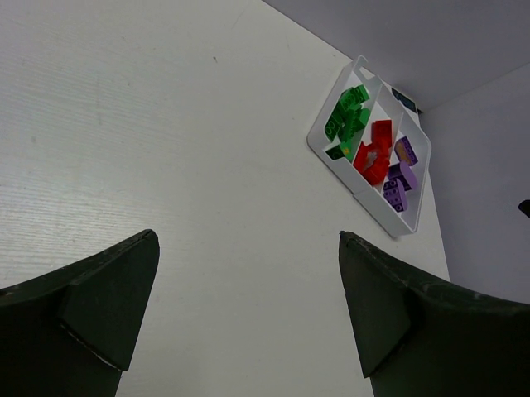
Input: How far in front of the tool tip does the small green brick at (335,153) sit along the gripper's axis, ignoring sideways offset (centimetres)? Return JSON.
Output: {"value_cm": 31.8}
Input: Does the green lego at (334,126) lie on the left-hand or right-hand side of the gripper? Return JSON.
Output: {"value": "right"}
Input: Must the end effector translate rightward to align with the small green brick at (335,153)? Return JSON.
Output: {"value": true}
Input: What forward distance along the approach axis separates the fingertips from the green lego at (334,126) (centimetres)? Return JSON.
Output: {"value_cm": 36.6}
